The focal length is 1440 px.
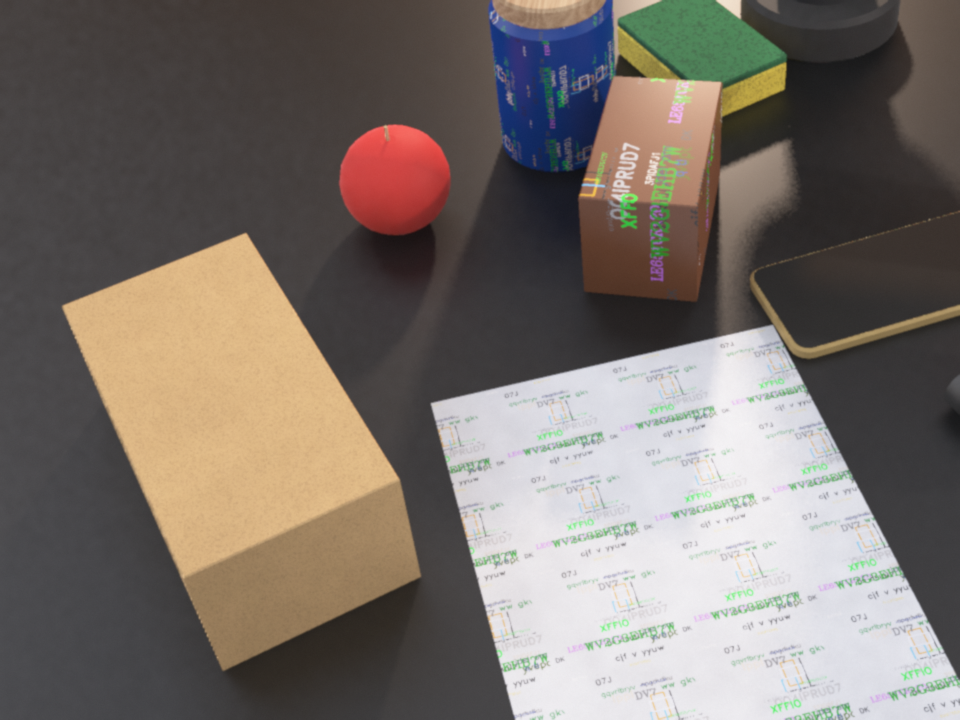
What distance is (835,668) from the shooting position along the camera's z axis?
698 millimetres

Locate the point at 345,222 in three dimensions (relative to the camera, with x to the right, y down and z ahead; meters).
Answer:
(-0.090, -0.092, 0.963)

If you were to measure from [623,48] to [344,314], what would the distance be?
315 mm

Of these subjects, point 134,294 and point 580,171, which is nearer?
point 134,294

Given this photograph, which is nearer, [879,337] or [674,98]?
[879,337]

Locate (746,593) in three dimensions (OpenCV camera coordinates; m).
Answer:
(0.136, 0.119, 0.732)

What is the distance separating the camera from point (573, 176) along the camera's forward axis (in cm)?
97.3

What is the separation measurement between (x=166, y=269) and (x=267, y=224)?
0.157 meters

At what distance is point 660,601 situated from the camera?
2.408 feet

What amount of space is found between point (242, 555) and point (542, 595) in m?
0.161

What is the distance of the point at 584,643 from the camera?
72.1cm

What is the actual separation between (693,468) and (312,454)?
21.5 centimetres

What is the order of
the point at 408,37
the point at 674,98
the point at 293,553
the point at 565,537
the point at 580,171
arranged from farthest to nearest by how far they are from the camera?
the point at 408,37
the point at 580,171
the point at 674,98
the point at 565,537
the point at 293,553

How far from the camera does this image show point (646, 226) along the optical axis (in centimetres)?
84.3

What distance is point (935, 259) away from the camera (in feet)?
2.864

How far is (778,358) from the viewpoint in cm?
84.1

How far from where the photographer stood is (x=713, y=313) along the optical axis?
87.1cm
